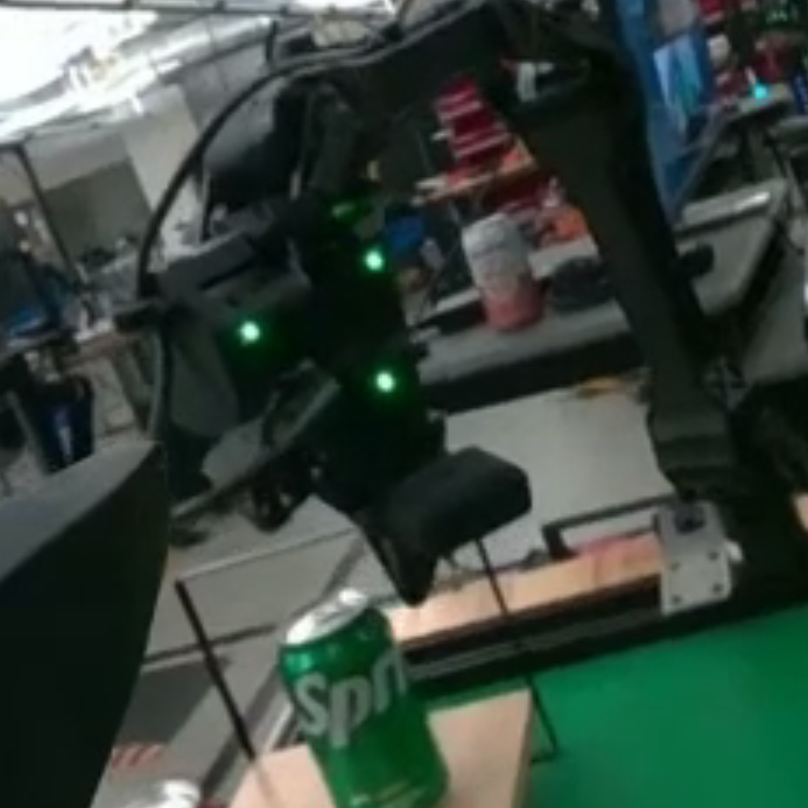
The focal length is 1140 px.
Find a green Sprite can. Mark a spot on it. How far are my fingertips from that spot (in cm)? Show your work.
Where the fingertips would meet: pixel (563, 495), depth: about 11.0 cm
Green Sprite can: pixel (362, 715), depth: about 59.9 cm
Ahead = object depth - fingertip depth = 59.9 - 11.0 = 48.9 cm
Right of the fingertips: about -6.1 cm
Down from the fingertips: about 20.2 cm
Straight-line distance = sqrt(ahead^2 + right^2 + down^2) = sqrt(48.9^2 + (-6.1)^2 + 20.2^2) = 53.3 cm
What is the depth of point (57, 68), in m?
4.861
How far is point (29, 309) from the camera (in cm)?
450.8
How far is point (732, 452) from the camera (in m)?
0.759
